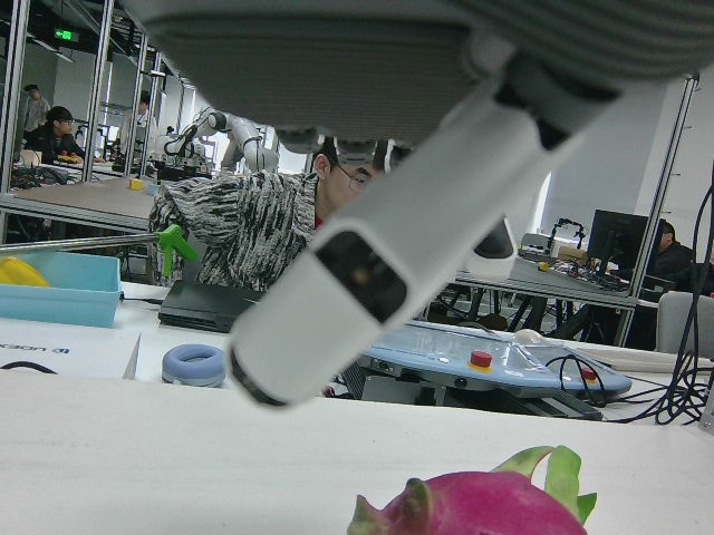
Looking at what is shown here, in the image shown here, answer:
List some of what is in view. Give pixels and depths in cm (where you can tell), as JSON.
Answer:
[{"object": "fruit", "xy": [479, 507], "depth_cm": 23.8}, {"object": "seated person", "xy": [279, 234]}]

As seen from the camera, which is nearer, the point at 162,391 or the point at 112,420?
the point at 112,420

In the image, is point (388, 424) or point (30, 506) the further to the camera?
point (388, 424)

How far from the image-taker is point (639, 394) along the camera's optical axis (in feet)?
3.505

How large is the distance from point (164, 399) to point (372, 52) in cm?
47.6

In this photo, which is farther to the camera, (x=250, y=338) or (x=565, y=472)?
(x=565, y=472)

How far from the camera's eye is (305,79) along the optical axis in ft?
0.280

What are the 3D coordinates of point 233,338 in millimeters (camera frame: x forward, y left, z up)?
(80, 19, -11)

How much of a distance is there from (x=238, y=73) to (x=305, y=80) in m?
0.011

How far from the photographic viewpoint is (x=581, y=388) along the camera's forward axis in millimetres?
936

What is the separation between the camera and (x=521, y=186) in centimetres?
7.6

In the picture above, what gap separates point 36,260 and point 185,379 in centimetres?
40.3

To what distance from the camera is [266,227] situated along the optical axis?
120.9 centimetres

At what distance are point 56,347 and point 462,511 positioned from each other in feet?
1.765

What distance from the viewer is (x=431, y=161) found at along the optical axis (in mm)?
75

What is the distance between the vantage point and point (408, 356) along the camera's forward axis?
72.3 cm

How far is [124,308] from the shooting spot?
977 millimetres

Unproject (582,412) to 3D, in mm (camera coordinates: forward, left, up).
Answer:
(717, -311, -206)
